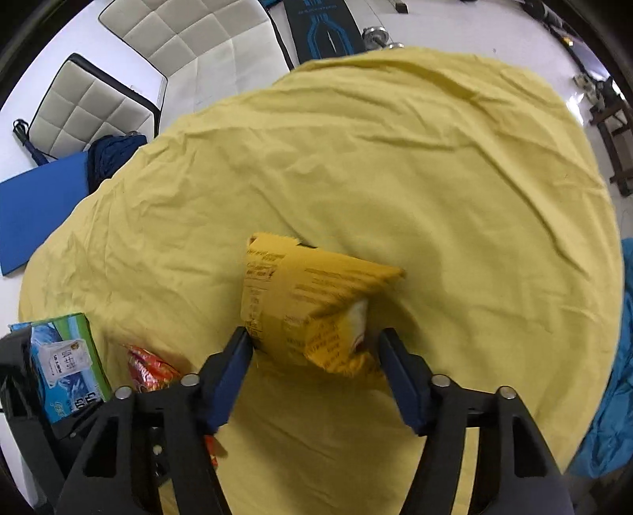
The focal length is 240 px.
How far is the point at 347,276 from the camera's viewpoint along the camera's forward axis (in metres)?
0.100

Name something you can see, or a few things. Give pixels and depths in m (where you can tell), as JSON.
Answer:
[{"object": "blue cover", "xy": [617, 395]}, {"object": "blue mat", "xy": [36, 205]}, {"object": "yellow cloth", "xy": [395, 159], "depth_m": 0.113}, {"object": "yellow snack packet", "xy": [313, 304], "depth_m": 0.099}, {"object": "box", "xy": [67, 368]}]

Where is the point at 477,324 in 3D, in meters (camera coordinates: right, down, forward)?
(0.088, 0.030, 0.108)

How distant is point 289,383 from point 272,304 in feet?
0.220

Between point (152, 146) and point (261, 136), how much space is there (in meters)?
0.109

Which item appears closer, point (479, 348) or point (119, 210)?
point (479, 348)

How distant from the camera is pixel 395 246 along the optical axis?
11.7cm

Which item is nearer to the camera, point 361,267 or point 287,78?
point 361,267

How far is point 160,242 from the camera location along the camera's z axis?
15.2cm

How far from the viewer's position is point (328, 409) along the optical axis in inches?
5.36

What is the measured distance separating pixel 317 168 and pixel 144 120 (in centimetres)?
81.5

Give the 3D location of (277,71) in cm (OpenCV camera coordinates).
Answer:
(-8.8, -46.4, 43.3)

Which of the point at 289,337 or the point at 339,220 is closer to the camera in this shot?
the point at 289,337

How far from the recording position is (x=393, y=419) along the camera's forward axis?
0.126 m

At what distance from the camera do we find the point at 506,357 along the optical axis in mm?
103

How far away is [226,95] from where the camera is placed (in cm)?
46.9

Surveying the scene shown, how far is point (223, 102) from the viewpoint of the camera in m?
0.138

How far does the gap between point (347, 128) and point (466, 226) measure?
0.271 feet
